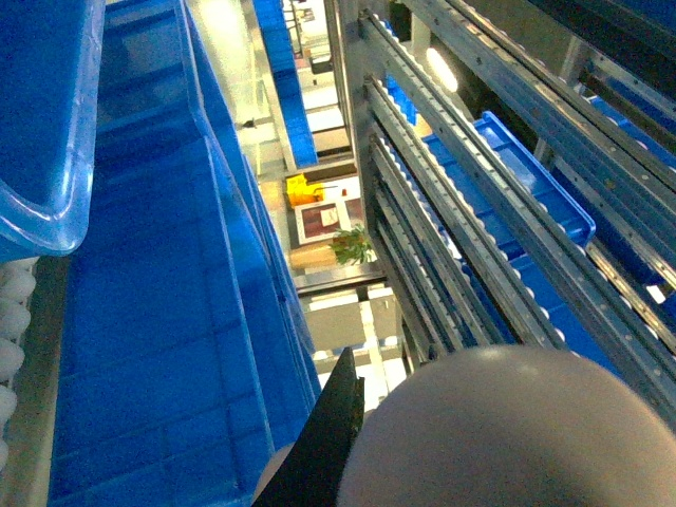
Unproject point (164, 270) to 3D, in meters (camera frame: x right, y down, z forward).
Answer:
(-0.185, 0.007, 0.426)

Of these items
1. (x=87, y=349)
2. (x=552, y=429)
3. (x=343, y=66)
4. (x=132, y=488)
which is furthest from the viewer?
(x=343, y=66)

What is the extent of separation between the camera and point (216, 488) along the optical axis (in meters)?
0.31

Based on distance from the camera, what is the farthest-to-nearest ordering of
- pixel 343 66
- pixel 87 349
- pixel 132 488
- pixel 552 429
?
pixel 343 66 → pixel 87 349 → pixel 132 488 → pixel 552 429

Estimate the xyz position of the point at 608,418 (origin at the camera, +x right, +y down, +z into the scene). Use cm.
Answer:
(3.5, 2.1, 5.8)

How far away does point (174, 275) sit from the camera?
421mm

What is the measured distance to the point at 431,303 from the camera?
123.6cm

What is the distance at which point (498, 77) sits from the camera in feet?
1.56

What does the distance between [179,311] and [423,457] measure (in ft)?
1.24

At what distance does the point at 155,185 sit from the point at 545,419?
0.52 metres

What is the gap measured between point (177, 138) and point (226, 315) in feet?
0.88

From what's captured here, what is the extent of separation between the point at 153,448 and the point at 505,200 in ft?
1.61

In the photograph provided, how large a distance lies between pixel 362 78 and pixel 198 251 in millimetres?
725

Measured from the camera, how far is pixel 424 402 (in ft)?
0.22

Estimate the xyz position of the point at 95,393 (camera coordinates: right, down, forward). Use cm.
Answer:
(-21.5, 11.1, 35.8)

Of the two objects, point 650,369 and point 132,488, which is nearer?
point 132,488

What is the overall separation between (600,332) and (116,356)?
508mm

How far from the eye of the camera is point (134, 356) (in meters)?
0.37

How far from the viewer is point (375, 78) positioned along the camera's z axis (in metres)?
0.99

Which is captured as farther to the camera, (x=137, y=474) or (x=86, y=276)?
(x=86, y=276)

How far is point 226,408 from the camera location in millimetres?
340

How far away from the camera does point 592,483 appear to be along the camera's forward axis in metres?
0.05

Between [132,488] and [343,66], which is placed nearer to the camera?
[132,488]
